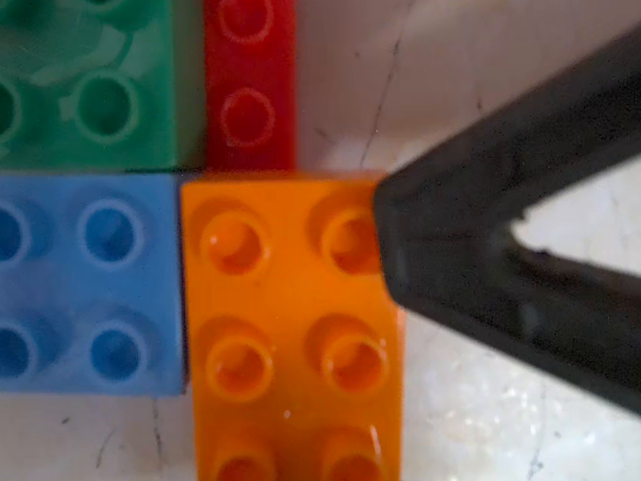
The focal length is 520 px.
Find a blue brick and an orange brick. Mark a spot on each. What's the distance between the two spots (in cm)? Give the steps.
Blue brick: at (11, 281), depth ≈ 7.3 cm
Orange brick: at (296, 329), depth ≈ 7.3 cm
Offset in the image plane ≈ 4.1 cm
Depth offset = 7.3 - 7.3 = 0.0 cm
Distance = √(offset in the image plane² + depth offset²) = √(4.1² + 0.0²) = 4.1 cm
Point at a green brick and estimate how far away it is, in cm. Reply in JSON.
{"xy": [41, 96], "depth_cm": 7.7}
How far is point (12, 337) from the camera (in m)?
0.076
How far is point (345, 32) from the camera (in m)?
0.107
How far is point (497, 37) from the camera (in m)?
0.106
